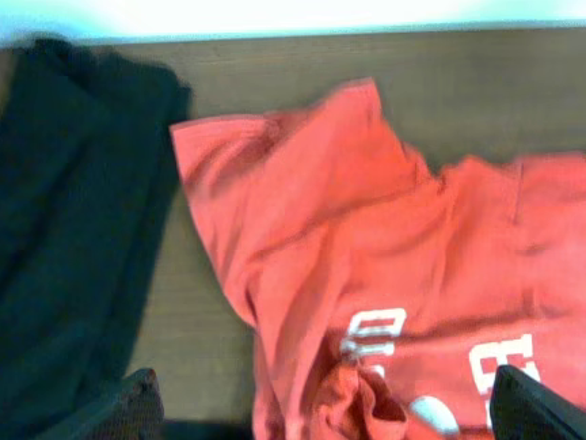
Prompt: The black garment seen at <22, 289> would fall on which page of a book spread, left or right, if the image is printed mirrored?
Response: right

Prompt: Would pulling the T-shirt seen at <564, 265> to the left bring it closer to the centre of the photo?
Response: yes

